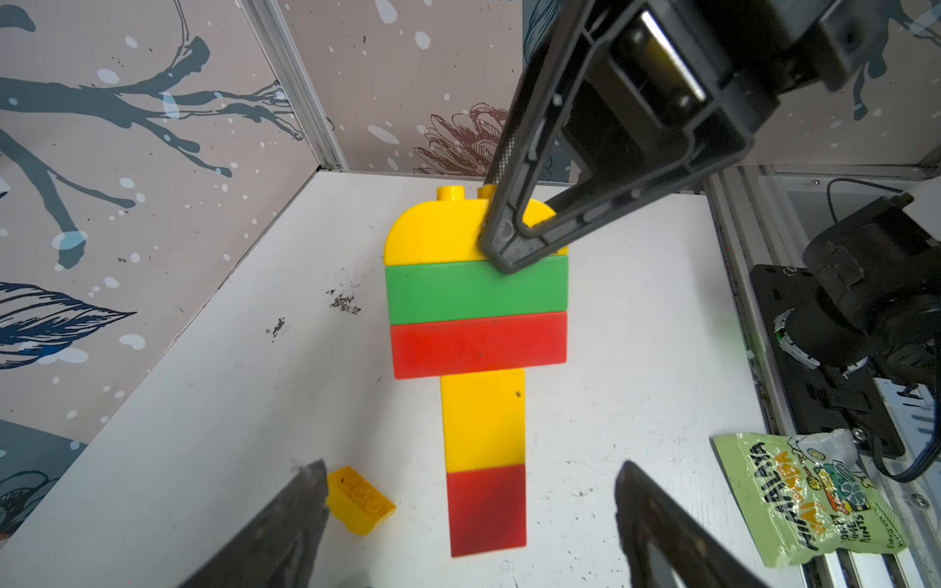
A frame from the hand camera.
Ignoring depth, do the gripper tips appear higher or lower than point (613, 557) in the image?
higher
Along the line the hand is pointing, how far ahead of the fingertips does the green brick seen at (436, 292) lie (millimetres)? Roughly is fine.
35 mm
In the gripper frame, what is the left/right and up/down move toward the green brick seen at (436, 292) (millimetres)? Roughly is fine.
left 11 mm, up 37 mm
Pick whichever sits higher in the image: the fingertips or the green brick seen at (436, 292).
the green brick seen at (436, 292)
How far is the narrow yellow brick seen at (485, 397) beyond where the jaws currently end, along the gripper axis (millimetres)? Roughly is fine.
29 mm
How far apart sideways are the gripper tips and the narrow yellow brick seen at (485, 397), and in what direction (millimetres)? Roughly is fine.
right 6 mm
